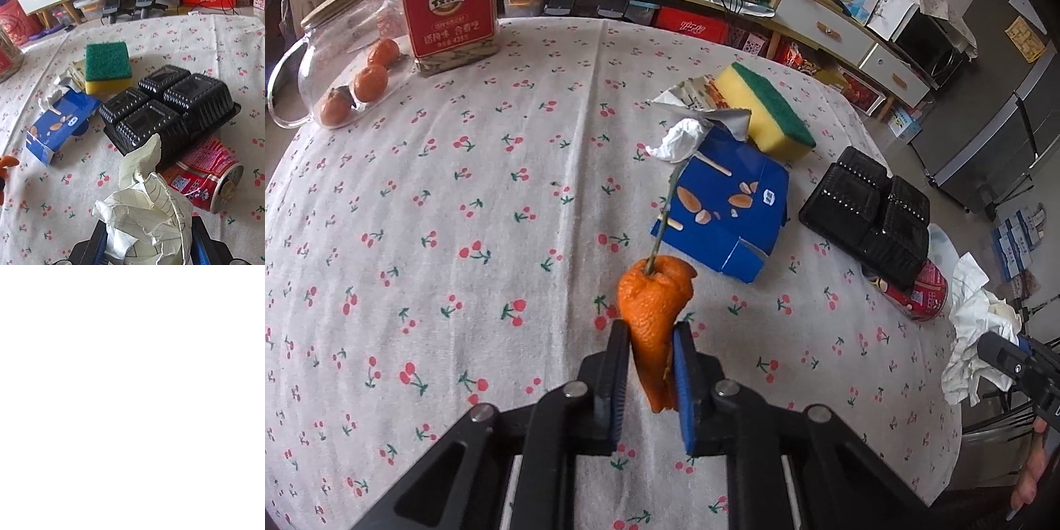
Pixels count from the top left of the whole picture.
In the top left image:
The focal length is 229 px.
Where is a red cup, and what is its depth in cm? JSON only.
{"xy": [205, 175], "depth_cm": 17.1}
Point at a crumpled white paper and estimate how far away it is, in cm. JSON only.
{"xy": [149, 237], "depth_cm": 9.5}
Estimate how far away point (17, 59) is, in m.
0.396
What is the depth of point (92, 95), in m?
0.288
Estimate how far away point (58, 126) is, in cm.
26.3
